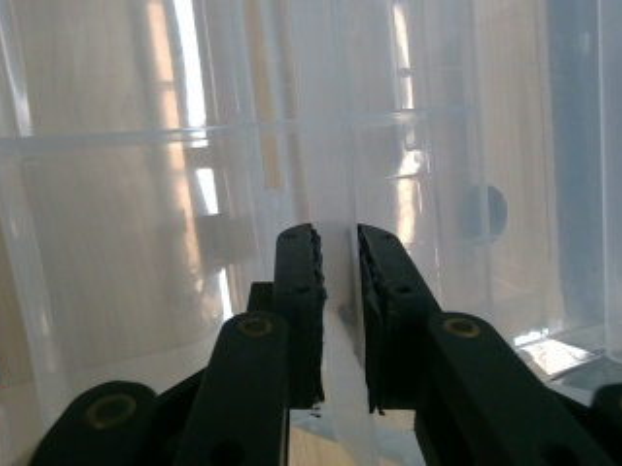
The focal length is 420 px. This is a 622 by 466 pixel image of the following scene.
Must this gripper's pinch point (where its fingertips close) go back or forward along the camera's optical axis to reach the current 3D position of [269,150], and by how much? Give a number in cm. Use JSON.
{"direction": "forward", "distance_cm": 16.2}

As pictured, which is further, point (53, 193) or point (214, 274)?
point (214, 274)

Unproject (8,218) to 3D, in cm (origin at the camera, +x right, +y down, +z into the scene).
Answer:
(-16.8, -0.8, 22.9)

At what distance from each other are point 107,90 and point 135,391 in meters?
0.231

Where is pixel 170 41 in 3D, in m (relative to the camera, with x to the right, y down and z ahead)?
(-0.086, -0.116, 0.253)

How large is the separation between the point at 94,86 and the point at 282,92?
0.371 ft

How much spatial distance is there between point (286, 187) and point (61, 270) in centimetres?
14.4

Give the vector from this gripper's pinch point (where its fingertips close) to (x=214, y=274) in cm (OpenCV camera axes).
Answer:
(-6.8, 2.1, 16.1)

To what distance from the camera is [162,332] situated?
265 millimetres

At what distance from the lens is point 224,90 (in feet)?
0.876

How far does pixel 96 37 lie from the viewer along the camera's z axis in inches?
9.39

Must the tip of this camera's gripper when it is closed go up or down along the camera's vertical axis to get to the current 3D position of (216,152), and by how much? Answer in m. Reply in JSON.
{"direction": "up", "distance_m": 0.058}

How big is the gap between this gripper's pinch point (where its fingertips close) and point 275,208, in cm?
16.9

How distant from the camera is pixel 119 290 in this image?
0.831 ft

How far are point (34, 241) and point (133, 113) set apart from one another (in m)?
0.093

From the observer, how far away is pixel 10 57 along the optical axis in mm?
224

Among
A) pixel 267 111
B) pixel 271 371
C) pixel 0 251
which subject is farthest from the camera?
pixel 267 111

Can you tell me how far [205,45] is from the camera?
26.1cm

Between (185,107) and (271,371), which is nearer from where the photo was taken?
(271,371)

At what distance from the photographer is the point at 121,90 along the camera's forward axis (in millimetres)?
245

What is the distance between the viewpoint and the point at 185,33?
0.256 metres

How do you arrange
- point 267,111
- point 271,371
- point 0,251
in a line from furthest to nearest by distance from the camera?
1. point 267,111
2. point 0,251
3. point 271,371

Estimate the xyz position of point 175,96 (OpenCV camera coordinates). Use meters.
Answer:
(-0.083, -0.084, 0.257)

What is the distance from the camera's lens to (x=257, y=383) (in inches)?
2.35

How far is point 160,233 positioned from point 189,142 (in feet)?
0.196

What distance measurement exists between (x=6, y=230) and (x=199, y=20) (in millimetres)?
167
